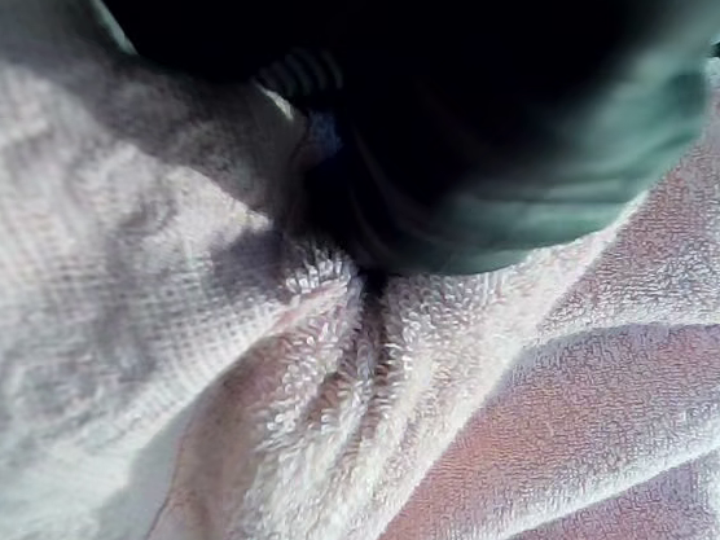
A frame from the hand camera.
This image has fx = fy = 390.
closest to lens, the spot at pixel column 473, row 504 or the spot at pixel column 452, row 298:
The spot at pixel column 452, row 298
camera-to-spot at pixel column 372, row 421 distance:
0.071 meters
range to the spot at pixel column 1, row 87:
0.055 meters
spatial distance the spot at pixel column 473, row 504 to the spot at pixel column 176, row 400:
0.087 meters
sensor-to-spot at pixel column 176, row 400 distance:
0.067 meters
